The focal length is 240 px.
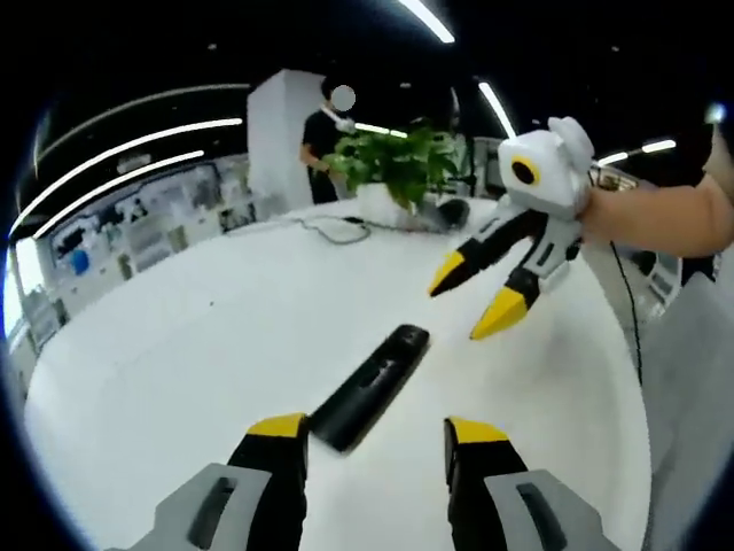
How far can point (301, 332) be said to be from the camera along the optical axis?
0.270 meters

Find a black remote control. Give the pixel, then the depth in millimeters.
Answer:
(369,385), 190 millimeters

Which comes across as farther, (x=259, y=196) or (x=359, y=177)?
(x=259, y=196)

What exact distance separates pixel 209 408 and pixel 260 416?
0.190 feet

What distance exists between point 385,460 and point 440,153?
2.128 ft

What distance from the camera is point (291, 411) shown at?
0.579ft

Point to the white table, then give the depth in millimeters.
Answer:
(173, 344), 238 millimeters

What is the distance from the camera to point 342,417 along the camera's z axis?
16.3 cm

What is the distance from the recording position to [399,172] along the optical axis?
548mm

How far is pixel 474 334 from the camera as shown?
180 millimetres

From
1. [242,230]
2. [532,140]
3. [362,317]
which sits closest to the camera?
[532,140]

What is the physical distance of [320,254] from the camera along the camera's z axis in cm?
50.0

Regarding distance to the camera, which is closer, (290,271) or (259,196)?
(290,271)

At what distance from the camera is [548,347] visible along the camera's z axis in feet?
0.739

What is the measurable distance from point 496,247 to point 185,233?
8.644 ft

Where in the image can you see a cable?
(334, 227)

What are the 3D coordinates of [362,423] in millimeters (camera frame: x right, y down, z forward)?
(-12, 94, 162)

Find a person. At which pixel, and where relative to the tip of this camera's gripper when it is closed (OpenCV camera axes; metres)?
[323,126], offset (-0.337, -1.100, 1.086)

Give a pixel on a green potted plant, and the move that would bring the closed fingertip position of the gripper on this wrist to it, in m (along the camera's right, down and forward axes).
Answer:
(396,155), offset (0.046, -0.393, 0.396)

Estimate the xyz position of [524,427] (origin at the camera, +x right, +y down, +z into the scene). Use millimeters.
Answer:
(118, 106, 149)

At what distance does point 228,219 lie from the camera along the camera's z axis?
93.59 inches

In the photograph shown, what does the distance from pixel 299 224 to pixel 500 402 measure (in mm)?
796
